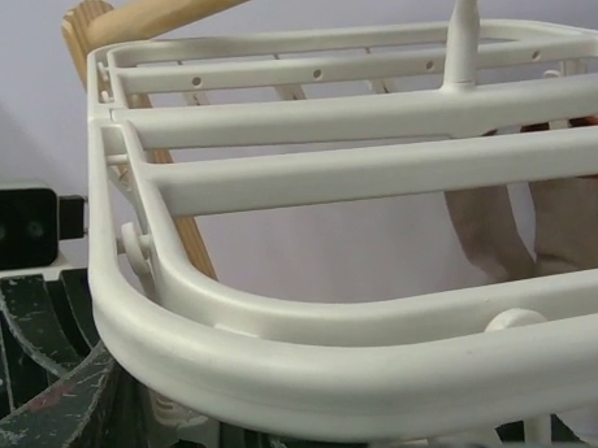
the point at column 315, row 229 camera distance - 70 cm.
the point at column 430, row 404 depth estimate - 9 cm.
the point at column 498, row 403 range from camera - 10 cm.
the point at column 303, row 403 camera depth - 9 cm.
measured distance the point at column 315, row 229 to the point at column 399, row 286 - 12 cm.
